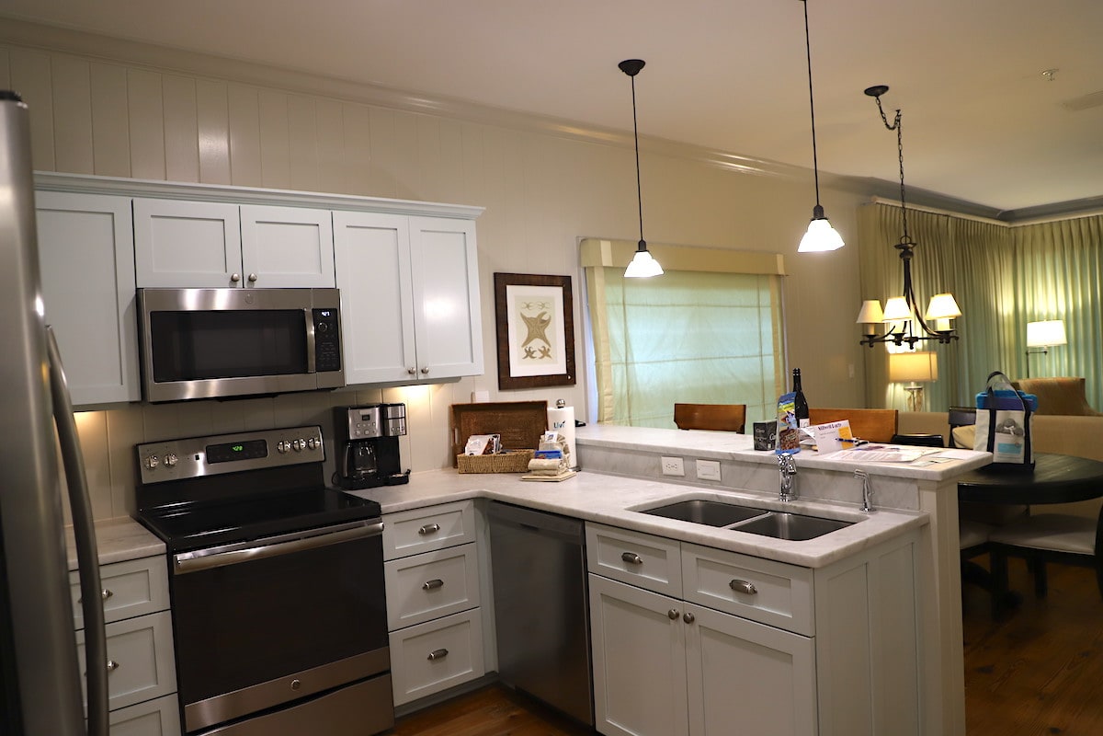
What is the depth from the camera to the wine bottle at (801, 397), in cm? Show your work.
Edge pixels: (797, 368), (803, 427)
True size across the line of sight ≈ 22.2 cm
Apparent size = √((803 − 797)² + (427 − 368)²) = 59 px
Focal length ≈ 740 px
Depth = focal length × true size ÷ apparent size = 740 × 22.2 ÷ 59 = 278.4 cm
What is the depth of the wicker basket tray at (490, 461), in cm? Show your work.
Edge pixels: (456, 464), (530, 460)
True size across the line of sight ≈ 34.8 cm
Apparent size = √((530 − 456)² + (464 − 460)²) = 74 px
Depth = focal length × true size ÷ apparent size = 740 × 34.8 ÷ 74 = 348.0 cm
